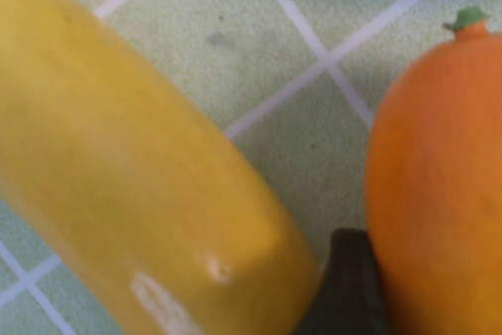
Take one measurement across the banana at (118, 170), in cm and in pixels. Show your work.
Actual span ≈ 3.7 cm
Endpoints: (42, 236), (193, 106)
Apparent span = √((193 − 42)² + (236 − 106)²) = 199 px
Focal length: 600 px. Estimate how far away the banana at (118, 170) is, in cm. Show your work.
Distance = focal length × actual span ÷ apparent span = 600 × 3.7 ÷ 199 = 11.2 cm
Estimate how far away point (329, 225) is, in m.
0.144
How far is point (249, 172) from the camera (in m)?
0.116
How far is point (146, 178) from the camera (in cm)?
10.1
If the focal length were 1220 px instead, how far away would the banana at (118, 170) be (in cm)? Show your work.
Distance = focal length × actual span ÷ apparent span = 1220 × 3.7 ÷ 199 = 22.7 cm
